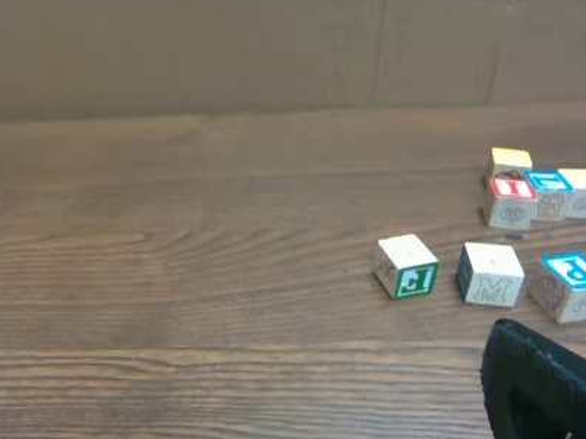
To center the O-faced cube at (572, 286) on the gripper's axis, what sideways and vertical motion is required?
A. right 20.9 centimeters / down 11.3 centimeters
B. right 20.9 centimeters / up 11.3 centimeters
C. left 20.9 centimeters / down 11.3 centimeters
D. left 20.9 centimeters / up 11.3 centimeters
A
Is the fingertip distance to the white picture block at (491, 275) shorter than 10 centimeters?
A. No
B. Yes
A
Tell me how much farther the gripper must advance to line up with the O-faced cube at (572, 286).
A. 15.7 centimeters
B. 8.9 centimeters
A
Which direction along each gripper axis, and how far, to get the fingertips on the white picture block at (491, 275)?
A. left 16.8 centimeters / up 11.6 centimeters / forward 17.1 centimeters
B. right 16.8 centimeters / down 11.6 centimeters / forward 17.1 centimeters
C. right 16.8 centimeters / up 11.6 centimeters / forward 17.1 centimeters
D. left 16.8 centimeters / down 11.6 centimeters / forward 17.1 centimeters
B
